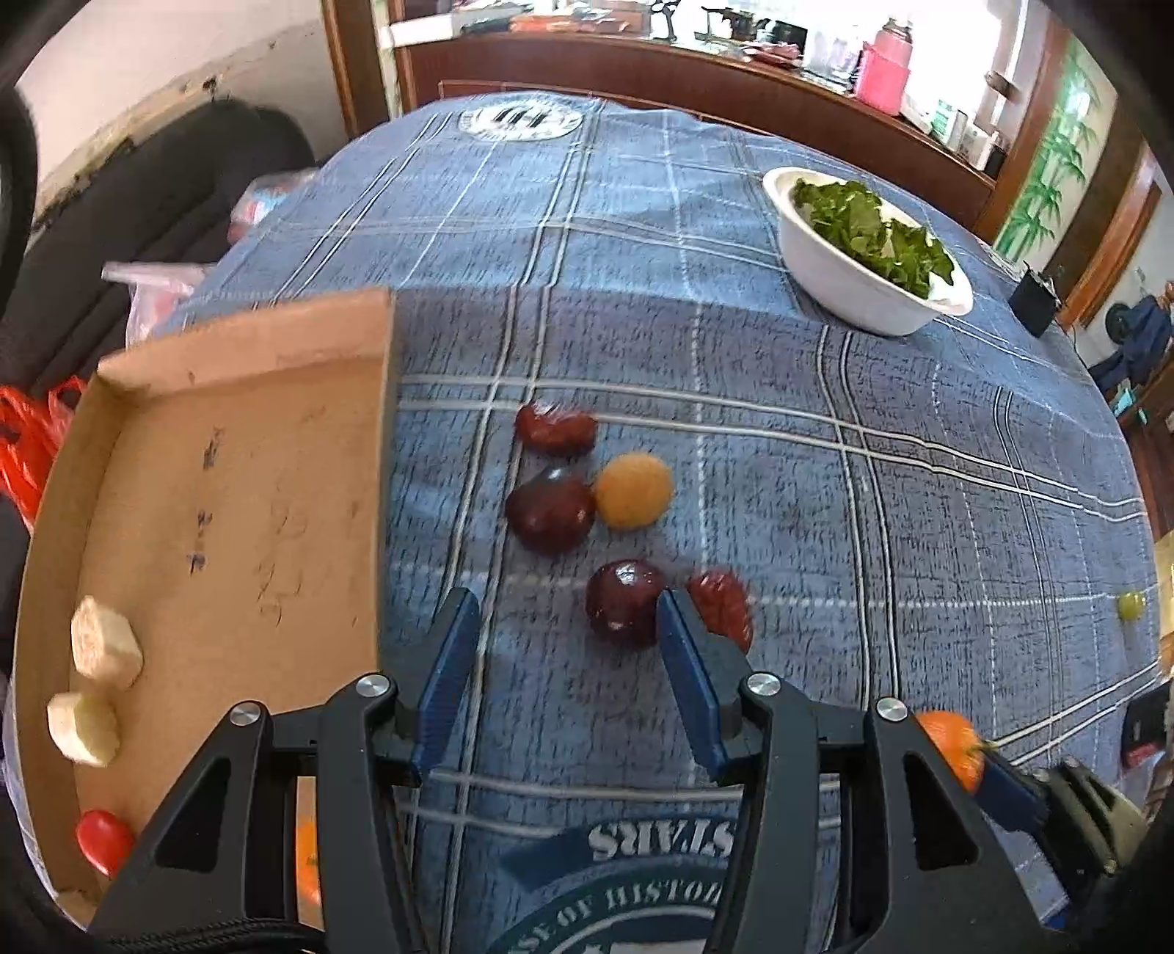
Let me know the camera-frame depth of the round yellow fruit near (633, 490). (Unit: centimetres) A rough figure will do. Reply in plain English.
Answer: From the viewpoint of this photo, the round yellow fruit near (633, 490) is 14 cm away.
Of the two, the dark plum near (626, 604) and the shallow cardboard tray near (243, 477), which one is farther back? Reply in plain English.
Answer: For the dark plum near (626, 604) versus the shallow cardboard tray near (243, 477), the deeper object is the shallow cardboard tray.
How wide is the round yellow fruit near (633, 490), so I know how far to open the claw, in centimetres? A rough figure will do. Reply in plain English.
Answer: The true width of the round yellow fruit near (633, 490) is 3 cm.
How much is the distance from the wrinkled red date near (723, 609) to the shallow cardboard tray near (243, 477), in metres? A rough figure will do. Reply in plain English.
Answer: The vector from the wrinkled red date near (723, 609) to the shallow cardboard tray near (243, 477) has a length of 0.19 m.
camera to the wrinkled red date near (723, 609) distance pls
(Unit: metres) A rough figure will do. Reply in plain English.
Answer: The range from the camera to the wrinkled red date near (723, 609) is 0.13 m.
